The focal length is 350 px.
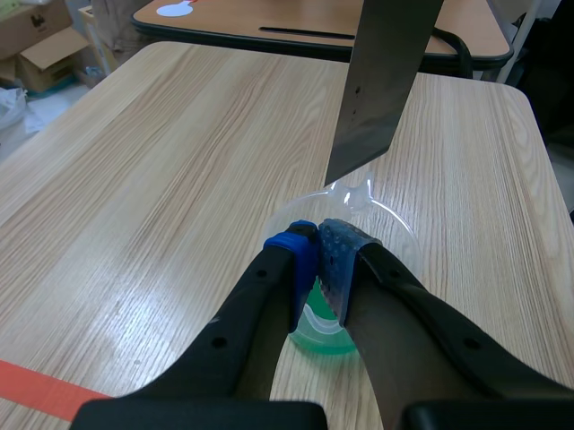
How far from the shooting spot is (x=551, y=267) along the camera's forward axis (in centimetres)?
30.5

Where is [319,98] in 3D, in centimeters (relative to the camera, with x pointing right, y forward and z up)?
(4.1, 48.2, 17.0)

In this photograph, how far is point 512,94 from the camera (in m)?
0.491

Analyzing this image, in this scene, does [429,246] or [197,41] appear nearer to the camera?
[429,246]

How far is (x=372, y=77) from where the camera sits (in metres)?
0.126

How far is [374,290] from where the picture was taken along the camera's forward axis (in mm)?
95

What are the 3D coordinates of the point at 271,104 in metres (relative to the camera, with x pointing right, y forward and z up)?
(-0.024, 0.470, 0.157)

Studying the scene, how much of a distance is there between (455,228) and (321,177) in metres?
0.141

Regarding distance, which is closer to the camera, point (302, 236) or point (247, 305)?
point (247, 305)

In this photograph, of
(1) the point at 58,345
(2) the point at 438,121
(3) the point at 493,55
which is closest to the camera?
(1) the point at 58,345

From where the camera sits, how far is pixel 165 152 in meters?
0.404

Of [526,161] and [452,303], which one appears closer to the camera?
[452,303]

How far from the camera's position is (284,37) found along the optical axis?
592 millimetres

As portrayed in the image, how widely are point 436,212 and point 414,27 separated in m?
0.253

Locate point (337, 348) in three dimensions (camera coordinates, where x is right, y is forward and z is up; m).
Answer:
(0.033, 0.243, -0.087)

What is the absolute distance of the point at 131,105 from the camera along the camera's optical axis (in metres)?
0.470

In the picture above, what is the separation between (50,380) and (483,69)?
2.213 feet

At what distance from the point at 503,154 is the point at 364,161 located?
0.325 metres

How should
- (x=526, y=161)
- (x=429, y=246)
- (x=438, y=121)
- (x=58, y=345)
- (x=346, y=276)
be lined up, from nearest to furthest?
(x=346, y=276), (x=58, y=345), (x=429, y=246), (x=526, y=161), (x=438, y=121)

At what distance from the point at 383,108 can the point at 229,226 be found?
0.218 m

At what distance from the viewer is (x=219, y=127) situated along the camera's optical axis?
43.6 centimetres

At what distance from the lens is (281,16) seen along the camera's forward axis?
25.96 inches

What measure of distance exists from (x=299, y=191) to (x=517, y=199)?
0.225 meters
